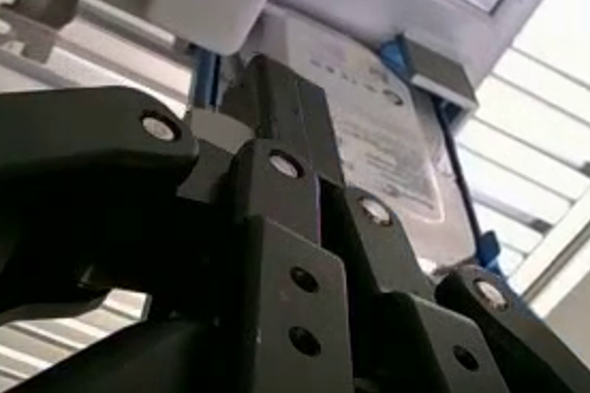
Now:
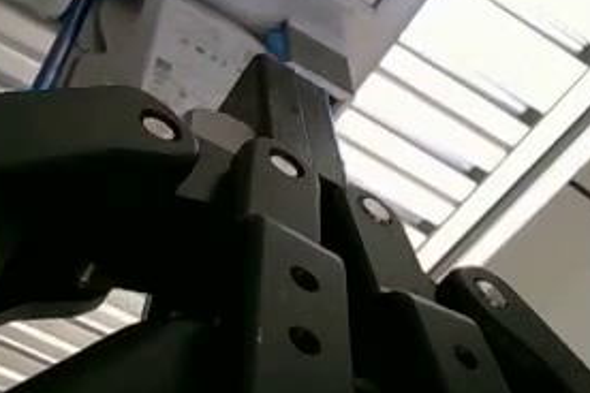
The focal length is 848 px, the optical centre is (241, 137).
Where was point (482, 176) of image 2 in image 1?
out of view
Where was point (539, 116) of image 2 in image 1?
out of view
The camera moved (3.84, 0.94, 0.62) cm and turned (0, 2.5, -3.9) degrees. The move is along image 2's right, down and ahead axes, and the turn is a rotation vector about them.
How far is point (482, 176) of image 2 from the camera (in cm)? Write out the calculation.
Match in image 1: out of view, so can't triangulate
Depth ≈ 42.5 cm
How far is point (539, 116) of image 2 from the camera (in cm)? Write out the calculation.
Match in image 1: out of view, so can't triangulate
Depth ≈ 40.6 cm
